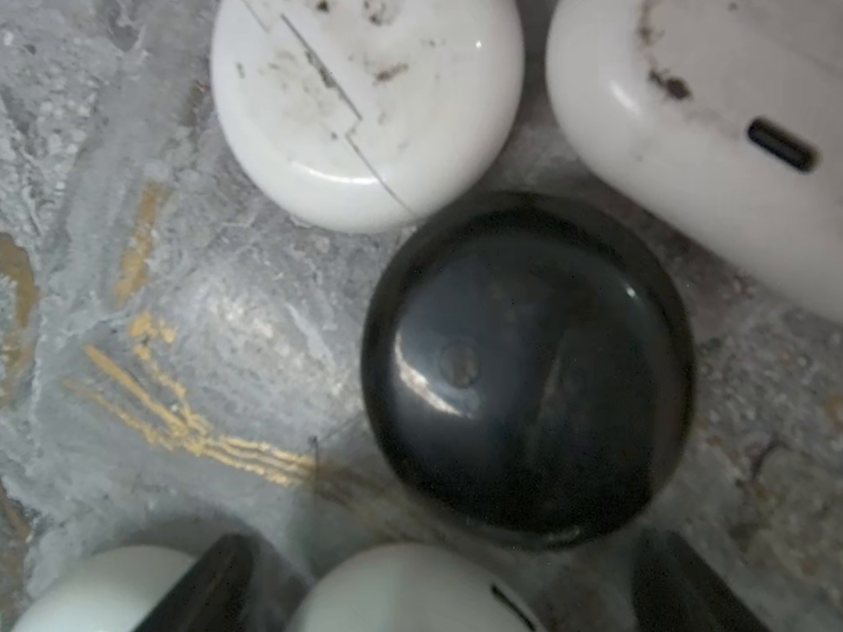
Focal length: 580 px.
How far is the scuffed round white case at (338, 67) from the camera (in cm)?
8.9
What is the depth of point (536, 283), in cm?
8.0
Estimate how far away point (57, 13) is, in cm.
11.8
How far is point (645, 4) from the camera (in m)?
0.074
